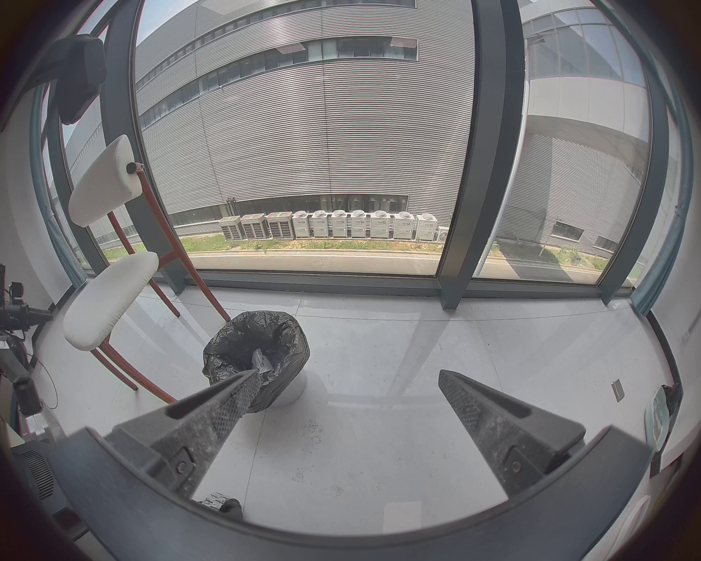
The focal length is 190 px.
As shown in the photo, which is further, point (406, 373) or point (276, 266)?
point (276, 266)

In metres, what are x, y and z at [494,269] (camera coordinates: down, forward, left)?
(-0.066, 0.814, -0.740)

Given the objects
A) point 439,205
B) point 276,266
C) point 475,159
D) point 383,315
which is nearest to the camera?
point 475,159

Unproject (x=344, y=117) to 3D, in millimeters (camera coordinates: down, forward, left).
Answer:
(-529, 488, 17)

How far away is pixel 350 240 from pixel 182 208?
2.856ft

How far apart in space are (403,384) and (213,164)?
1.090 m

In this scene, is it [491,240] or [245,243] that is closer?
[491,240]

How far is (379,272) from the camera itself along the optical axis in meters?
0.893

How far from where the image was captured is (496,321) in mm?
711

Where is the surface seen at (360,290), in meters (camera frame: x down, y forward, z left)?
(0.039, 0.861, -0.051)

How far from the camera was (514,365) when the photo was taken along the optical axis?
55.0 centimetres

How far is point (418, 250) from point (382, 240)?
172 millimetres

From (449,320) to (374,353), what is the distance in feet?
1.170

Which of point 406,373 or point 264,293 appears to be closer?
point 406,373

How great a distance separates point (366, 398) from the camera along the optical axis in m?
0.528

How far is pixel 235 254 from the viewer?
0.891 metres

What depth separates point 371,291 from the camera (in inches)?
33.75

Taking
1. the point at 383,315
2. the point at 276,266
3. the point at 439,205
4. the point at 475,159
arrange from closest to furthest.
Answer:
the point at 475,159 < the point at 439,205 < the point at 383,315 < the point at 276,266

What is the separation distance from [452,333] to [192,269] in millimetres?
993

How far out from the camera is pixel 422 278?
34.10 inches

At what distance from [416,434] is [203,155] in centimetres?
124.5

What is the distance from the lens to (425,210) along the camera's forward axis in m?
0.674

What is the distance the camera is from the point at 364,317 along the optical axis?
2.531 feet
